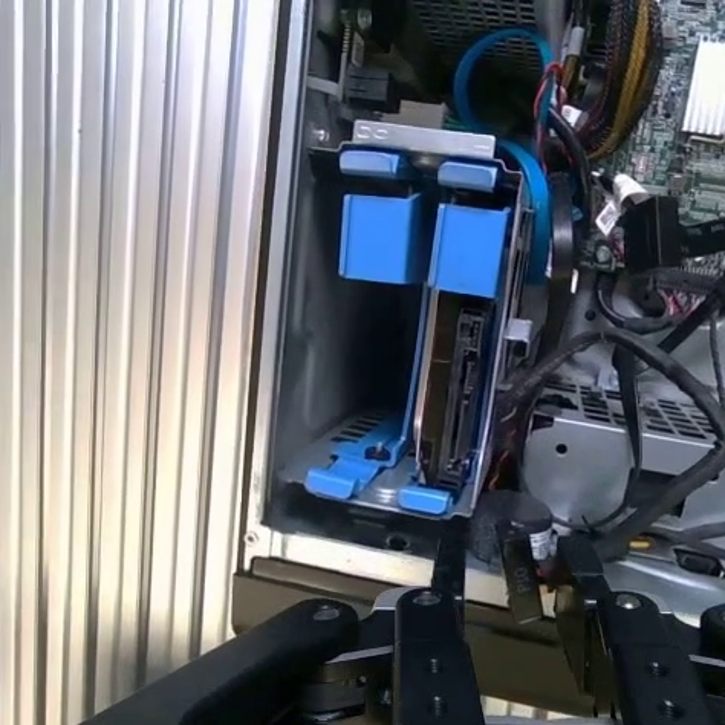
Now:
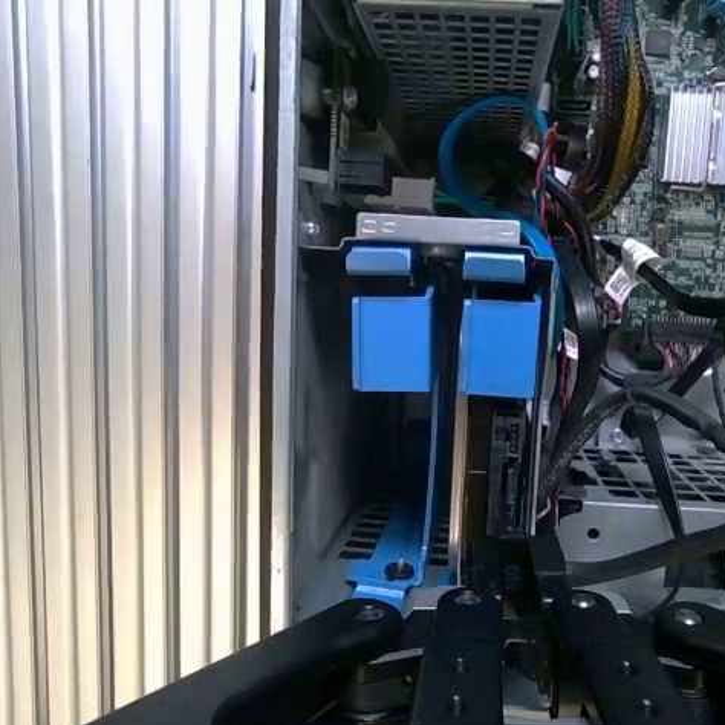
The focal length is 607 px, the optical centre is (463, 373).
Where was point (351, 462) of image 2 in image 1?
[354, 363]
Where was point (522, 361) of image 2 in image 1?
[486, 264]
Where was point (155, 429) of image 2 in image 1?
[200, 328]
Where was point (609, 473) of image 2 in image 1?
[594, 404]
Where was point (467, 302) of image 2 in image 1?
[442, 205]
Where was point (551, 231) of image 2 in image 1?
[549, 162]
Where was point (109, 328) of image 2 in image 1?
[168, 234]
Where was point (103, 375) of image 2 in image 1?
[160, 276]
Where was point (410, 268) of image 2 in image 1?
[396, 172]
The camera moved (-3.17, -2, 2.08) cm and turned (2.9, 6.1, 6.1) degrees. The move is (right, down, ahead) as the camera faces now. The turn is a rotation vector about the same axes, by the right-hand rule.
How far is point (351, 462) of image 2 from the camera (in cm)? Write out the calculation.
In image 1: (354, 363)
Lens distortion: small
With the camera's turn undone = (354, 363) rotated by (-2.9, -6.1, -6.1) degrees = (287, 409)
Parallax in x = 287 - 351 = -64 px
Pixels from centre = 287 - 463 = -176 px
Depth = (focal length * move right - pixels from centre * move ahead) / parallax = (607 * (-3.17) - (-176) * 2.08) / (-64) = (-1924.19 - (-366.08)) / (-64) = -1558.11 / (-64) = 24.3 cm
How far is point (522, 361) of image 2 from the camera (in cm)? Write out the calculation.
In image 1: (486, 264)
Lens distortion: small
With the camera's turn undone = (486, 264) rotated by (-2.9, -6.1, -6.1) degrees = (411, 297)
Parallax in x = 411 - 522 = -111 px
Pixels from centre = 411 - 463 = -52 px
Depth = (focal length * move right - pixels from centre * move ahead) / parallax = (607 * (-3.17) - (-52) * 2.08) / (-111) = (-1924.19 - (-108.16)) / (-111) = -1816.03 / (-111) = 16.4 cm
